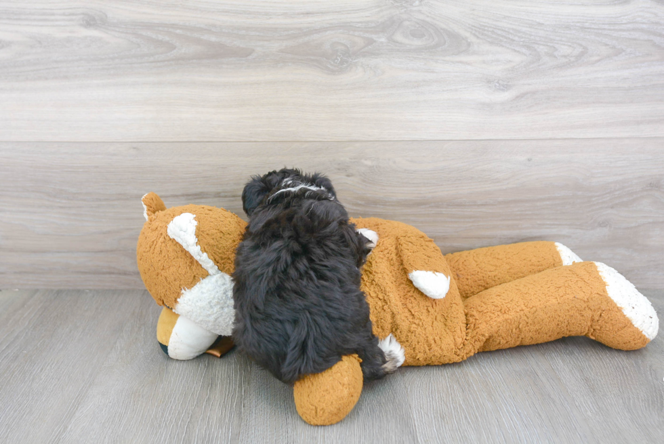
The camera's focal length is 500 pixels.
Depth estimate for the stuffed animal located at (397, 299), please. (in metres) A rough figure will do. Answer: 0.75
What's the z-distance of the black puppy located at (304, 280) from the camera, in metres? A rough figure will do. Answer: 0.66
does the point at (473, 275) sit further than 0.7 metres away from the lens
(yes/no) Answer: yes
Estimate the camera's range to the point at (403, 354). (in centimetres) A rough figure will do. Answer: 76
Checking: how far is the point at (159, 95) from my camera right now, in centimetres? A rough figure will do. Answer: 87
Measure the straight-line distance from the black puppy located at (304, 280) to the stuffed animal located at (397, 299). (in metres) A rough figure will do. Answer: 0.17
